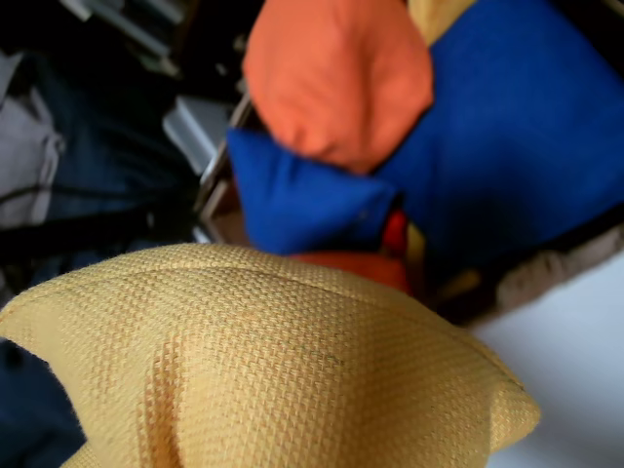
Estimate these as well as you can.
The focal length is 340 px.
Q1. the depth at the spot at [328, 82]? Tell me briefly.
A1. Somewhere near 0.119 meters.

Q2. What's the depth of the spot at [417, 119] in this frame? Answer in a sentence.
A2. The spot at [417, 119] sits about 0.137 meters away.

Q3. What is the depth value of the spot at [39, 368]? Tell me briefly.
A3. About 0.465 meters.

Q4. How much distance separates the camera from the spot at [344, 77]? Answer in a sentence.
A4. The camera is 0.117 meters from the spot at [344, 77].

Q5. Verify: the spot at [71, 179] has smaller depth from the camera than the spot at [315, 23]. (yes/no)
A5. No.

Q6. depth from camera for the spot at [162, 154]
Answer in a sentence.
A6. The camera is 0.550 meters from the spot at [162, 154].

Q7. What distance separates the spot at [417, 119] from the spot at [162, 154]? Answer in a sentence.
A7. They're about 0.508 meters apart.

